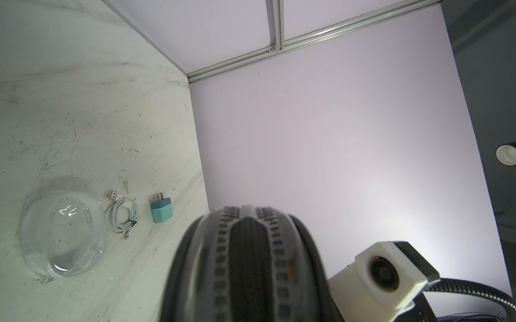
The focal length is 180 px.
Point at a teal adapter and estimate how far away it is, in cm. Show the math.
Position in the image: (162, 206)
Edges: (159, 193), (164, 221)
Size in the image = sqrt((164 - 159)^2 + (221 - 193)^2) = 28 px
Actual size: about 6.4 cm
Depth = focal length * actual size / size in the image = 180 * 6.4 / 28 = 41.1 cm
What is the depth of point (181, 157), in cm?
57.8
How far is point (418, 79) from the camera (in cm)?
63.4
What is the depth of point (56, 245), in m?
0.243
